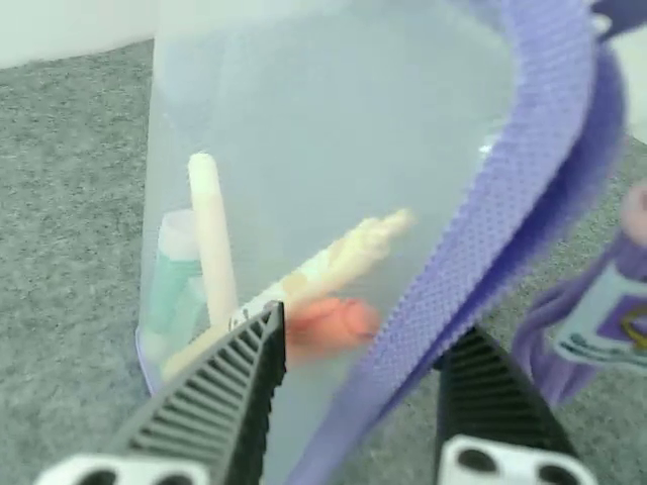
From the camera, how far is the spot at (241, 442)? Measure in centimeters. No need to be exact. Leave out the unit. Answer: 8
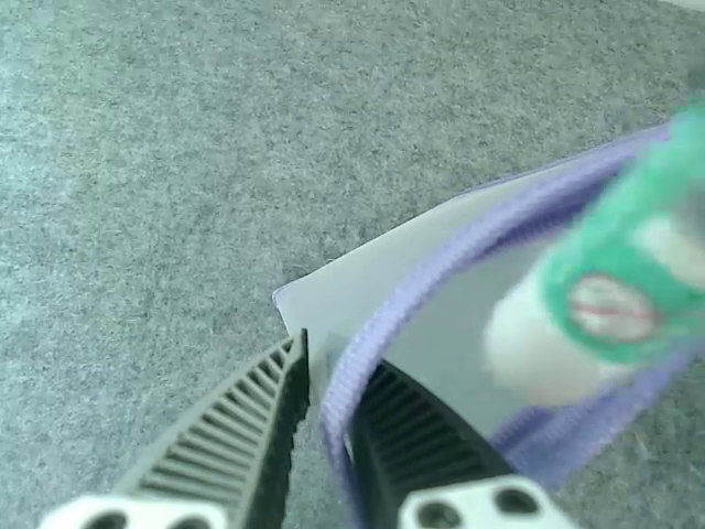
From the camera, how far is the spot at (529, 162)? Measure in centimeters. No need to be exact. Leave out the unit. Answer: 30
